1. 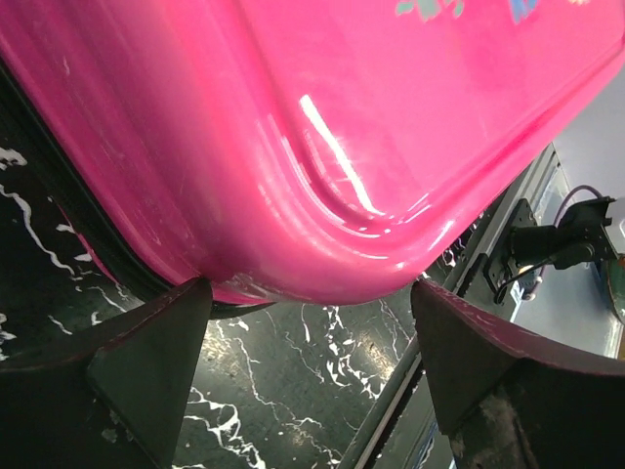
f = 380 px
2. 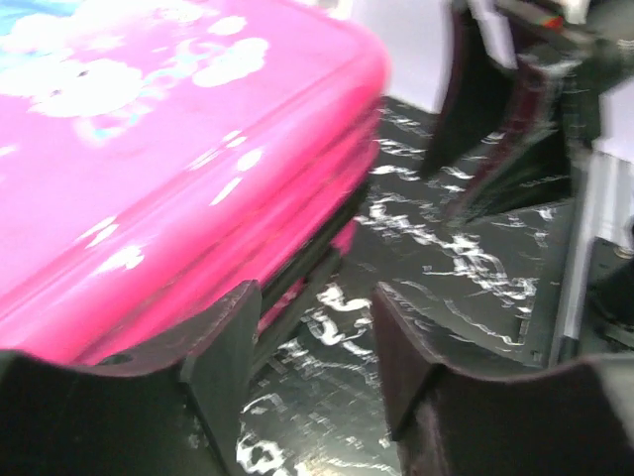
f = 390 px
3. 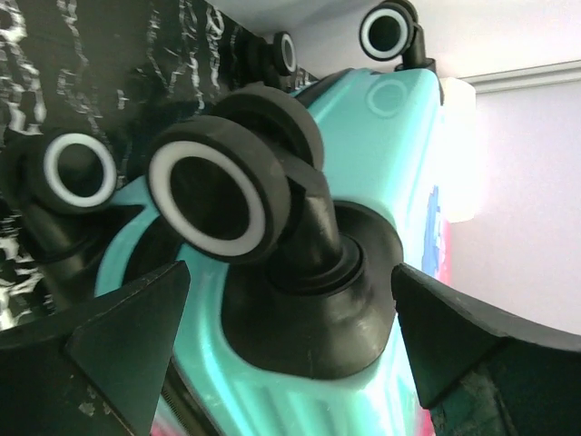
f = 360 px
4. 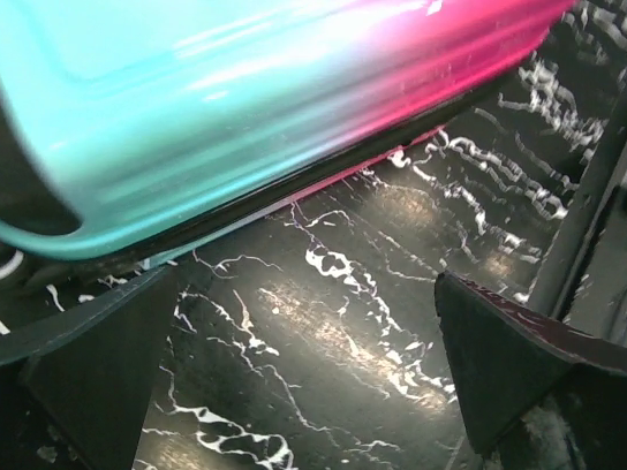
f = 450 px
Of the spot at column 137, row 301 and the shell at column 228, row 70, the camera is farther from the shell at column 228, row 70.
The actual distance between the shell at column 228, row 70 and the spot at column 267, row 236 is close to 9.3 inches.
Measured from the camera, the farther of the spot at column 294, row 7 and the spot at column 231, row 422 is the spot at column 231, row 422.
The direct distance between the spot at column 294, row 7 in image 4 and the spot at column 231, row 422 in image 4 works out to 11.9 inches.
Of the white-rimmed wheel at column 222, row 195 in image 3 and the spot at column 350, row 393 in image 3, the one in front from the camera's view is the white-rimmed wheel at column 222, row 195 in image 3.
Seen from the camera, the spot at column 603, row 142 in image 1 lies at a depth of 29.0 inches.
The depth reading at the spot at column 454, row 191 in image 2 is 21.2 inches.
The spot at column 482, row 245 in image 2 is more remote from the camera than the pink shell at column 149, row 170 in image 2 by 12.0 inches.
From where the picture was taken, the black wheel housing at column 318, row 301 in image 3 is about 5.4 inches away.
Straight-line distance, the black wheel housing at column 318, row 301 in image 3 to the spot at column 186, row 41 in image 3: 13.0 inches.
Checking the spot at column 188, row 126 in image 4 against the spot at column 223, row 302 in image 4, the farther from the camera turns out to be the spot at column 223, row 302 in image 4.
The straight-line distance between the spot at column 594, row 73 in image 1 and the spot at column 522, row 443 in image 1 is 9.2 inches.
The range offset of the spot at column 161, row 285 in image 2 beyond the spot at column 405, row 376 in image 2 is 3.1 inches.
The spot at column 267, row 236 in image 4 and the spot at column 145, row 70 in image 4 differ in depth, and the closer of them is the spot at column 145, row 70 in image 4.
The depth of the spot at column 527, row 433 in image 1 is 2.7 inches.
